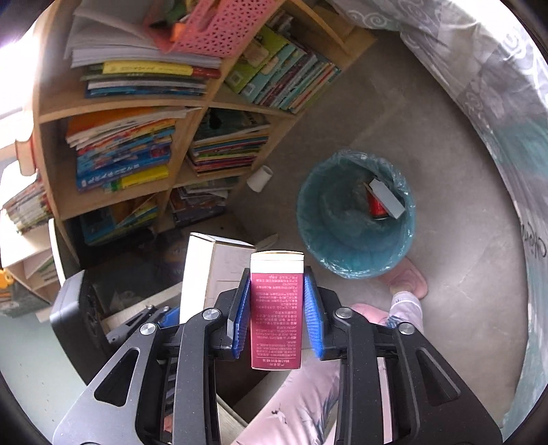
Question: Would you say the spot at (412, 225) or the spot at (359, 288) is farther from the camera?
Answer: spot at (359, 288)

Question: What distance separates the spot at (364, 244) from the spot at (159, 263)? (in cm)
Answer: 72.4

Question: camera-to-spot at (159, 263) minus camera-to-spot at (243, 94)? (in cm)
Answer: 23.5

